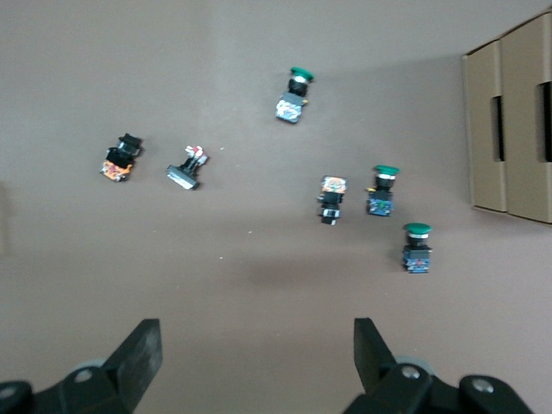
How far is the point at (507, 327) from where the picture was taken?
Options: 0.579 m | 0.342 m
0.579 m
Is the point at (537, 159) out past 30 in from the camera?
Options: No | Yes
No
